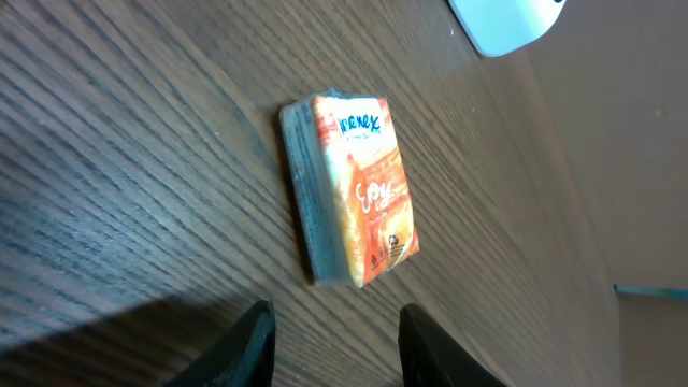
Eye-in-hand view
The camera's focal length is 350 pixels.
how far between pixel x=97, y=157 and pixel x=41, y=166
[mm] 13 mm
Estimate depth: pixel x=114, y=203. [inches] 4.0 in
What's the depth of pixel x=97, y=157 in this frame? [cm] 9.9 cm
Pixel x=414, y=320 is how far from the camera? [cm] 8.0 cm
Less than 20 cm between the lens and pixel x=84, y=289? Yes
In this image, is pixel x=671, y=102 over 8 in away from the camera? Yes
